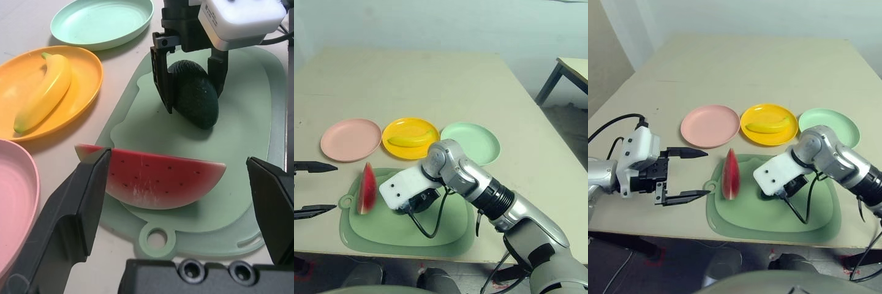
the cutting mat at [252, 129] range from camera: 27cm.
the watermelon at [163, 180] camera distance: 21cm.
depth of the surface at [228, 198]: 23cm.
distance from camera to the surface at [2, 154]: 31cm.
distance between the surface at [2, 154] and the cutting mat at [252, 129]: 30cm.
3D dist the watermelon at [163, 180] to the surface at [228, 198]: 7cm.
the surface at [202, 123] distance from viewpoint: 28cm.
